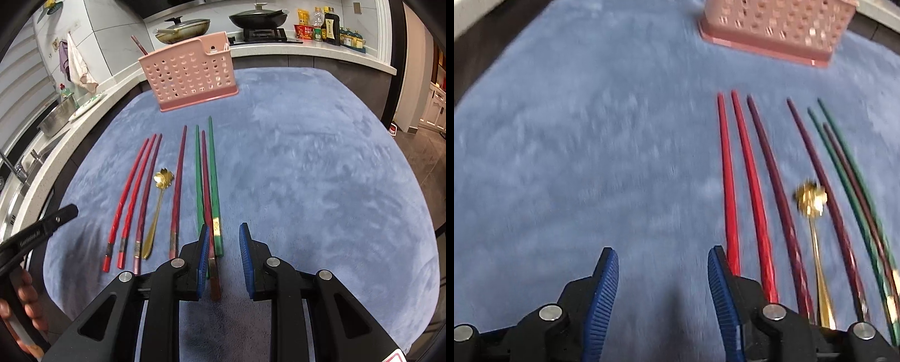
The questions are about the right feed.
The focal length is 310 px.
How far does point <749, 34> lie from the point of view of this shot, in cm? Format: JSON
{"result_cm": 33}
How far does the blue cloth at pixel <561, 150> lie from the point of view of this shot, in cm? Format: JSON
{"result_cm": 21}
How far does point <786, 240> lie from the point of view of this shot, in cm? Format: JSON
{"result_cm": 20}
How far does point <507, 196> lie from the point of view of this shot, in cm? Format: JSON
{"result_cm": 18}
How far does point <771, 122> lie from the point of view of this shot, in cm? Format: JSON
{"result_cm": 27}
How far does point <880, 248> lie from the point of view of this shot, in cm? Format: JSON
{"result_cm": 21}
